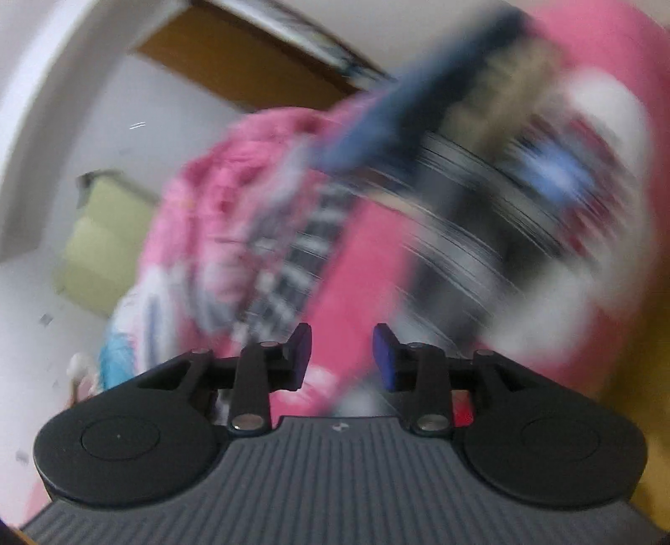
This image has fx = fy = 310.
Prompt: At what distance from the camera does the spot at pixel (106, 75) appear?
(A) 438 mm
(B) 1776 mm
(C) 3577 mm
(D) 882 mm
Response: B

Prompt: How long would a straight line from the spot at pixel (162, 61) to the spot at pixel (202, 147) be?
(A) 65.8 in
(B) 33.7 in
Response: B

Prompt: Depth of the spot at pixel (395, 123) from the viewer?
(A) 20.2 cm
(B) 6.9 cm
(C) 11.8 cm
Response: A

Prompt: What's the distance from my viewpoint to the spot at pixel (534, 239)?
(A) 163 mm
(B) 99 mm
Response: A

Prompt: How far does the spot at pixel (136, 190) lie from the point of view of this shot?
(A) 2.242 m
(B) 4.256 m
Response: A

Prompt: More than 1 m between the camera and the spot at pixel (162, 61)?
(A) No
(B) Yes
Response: B

